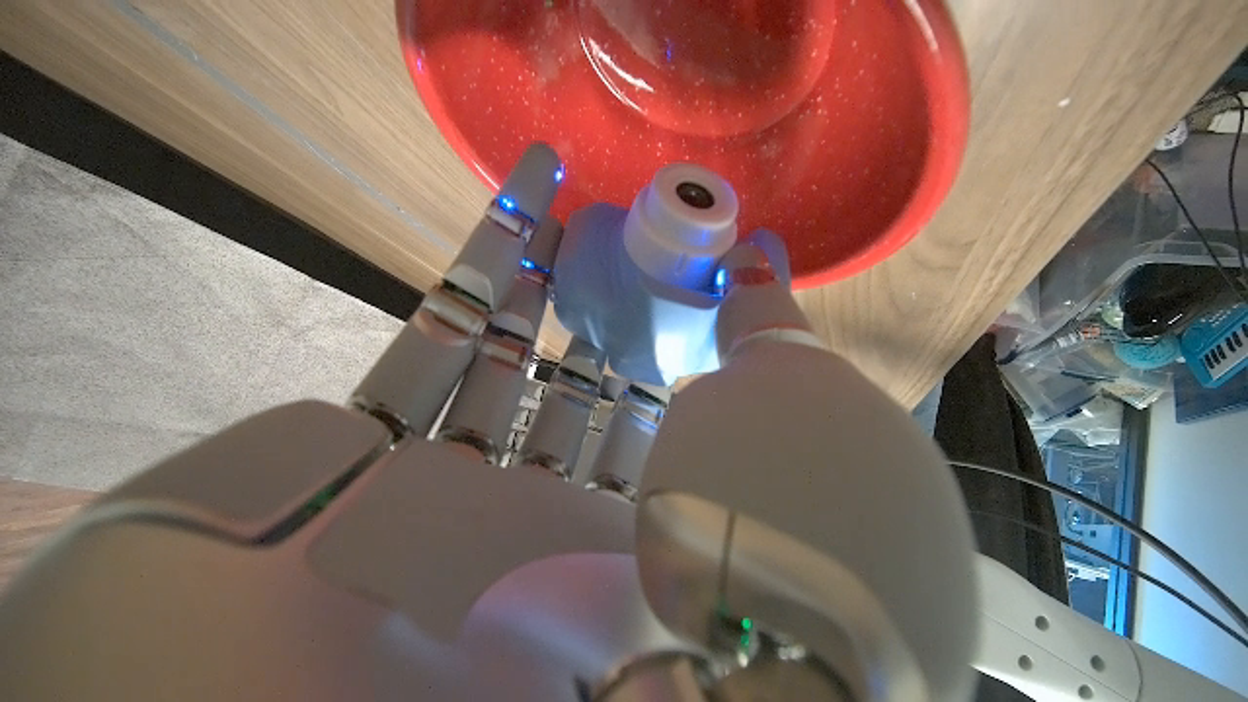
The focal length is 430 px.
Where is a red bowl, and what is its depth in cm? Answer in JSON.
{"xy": [800, 94], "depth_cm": 15.6}
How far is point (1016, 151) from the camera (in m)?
0.15
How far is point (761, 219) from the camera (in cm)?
18.6
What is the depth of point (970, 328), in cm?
27.3
